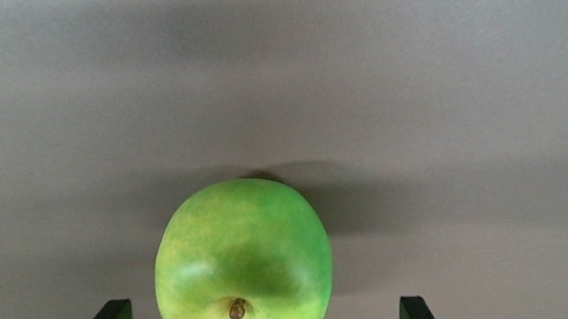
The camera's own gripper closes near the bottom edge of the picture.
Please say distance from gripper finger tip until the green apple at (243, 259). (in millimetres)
Approximately 24 mm.

